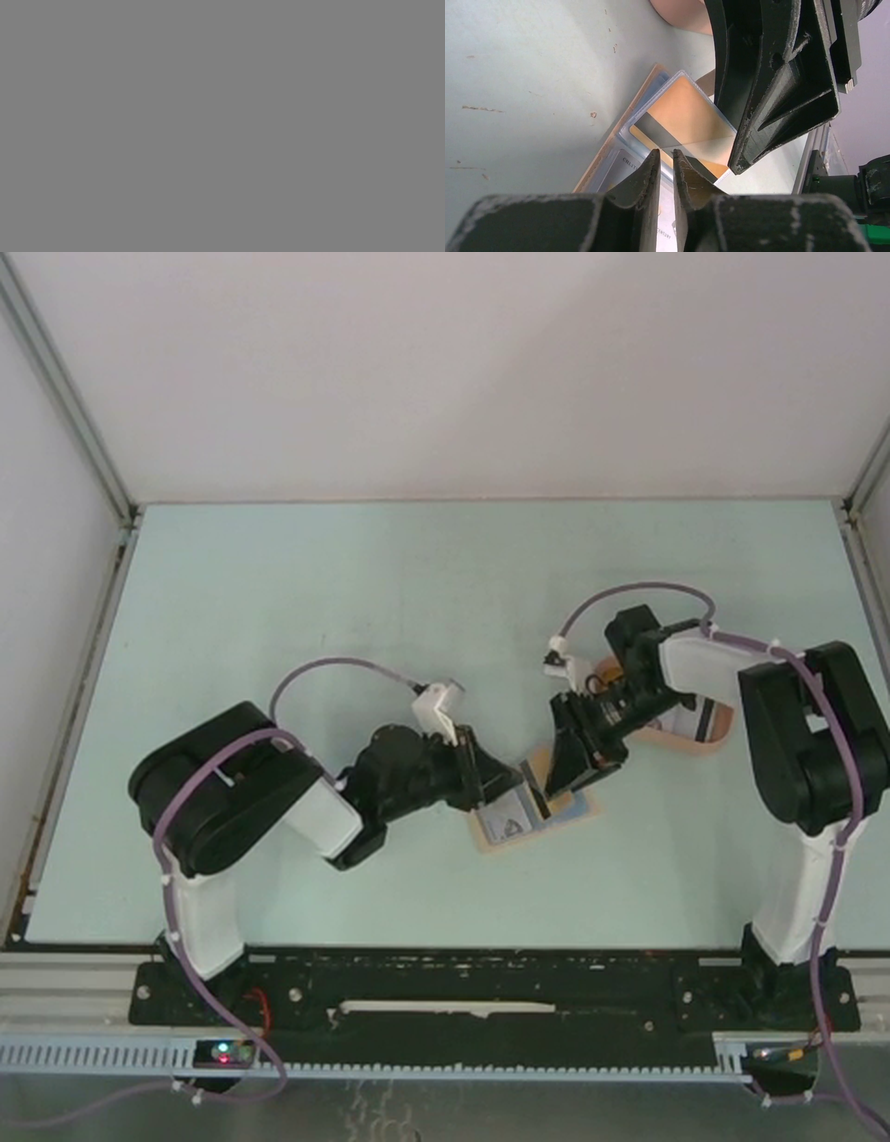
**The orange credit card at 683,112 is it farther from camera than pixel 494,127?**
Yep.

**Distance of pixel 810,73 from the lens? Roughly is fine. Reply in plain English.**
Pixel 810,73 is at a depth of 138 millimetres.

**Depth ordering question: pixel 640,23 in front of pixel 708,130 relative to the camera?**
Nope.

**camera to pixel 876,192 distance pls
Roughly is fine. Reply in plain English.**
Seen from the camera, pixel 876,192 lies at a depth of 313 millimetres.

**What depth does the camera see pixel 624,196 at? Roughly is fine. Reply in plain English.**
From where the picture was taken, pixel 624,196 is about 74 millimetres away.

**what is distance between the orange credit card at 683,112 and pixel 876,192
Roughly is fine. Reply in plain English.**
Pixel 876,192 lies at a distance from the orange credit card at 683,112 of about 336 millimetres.

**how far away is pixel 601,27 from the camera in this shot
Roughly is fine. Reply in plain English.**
The camera sees pixel 601,27 at a depth of 169 millimetres.

